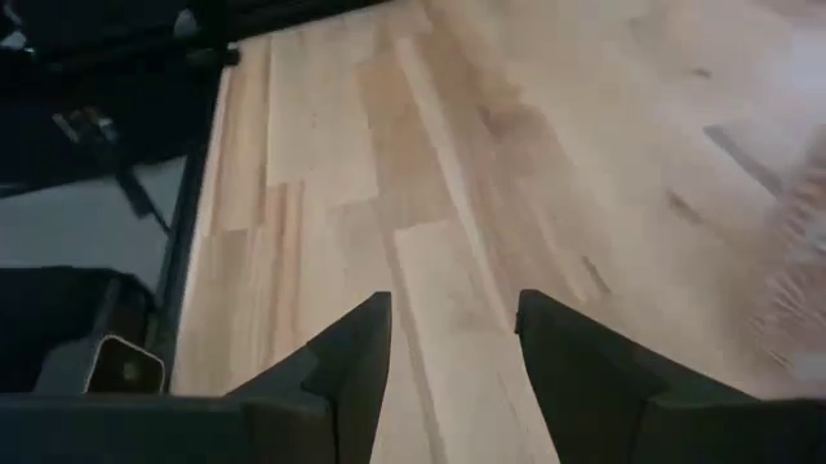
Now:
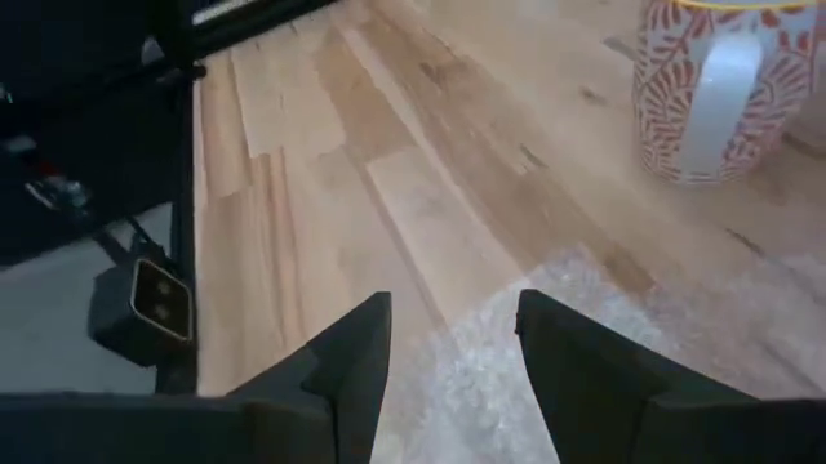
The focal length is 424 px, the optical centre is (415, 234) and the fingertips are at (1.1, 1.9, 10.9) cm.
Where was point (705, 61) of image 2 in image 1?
out of view
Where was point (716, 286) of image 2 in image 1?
out of view
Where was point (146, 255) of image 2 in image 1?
[115, 330]
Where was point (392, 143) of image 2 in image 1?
[430, 210]
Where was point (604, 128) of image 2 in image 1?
[694, 257]
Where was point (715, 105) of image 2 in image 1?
out of view
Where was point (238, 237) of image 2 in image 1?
[234, 290]
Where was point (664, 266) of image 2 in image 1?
out of view
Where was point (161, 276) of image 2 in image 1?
[131, 353]
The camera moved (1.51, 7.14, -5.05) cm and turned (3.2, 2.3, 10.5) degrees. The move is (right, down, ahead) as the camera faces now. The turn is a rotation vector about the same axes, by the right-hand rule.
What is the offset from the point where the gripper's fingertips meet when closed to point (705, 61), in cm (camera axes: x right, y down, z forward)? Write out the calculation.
In image 1: out of view, so can't triangulate
Depth ≈ 17.1 cm
Right of the camera ≈ 11.9 cm
Down from the camera ≈ -7.1 cm
From the fingertips = (right, down, depth) − fingertips = (11.9, -7.1, 17.1) − (1.1, 1.9, 10.9) = (10.8, -9.0, 6.2) cm
Between the fingers? no
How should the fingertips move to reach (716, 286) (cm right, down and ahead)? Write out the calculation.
In image 1: out of view, so can't triangulate
Depth ≈ 20.4 cm
Right of the camera ≈ 14.7 cm
Down from the camera ≈ 2.5 cm
From the fingertips = (right, down, depth) − fingertips = (14.7, 2.5, 20.4) − (1.1, 1.9, 10.9) = (13.6, 0.6, 9.5) cm
Between the fingers? no
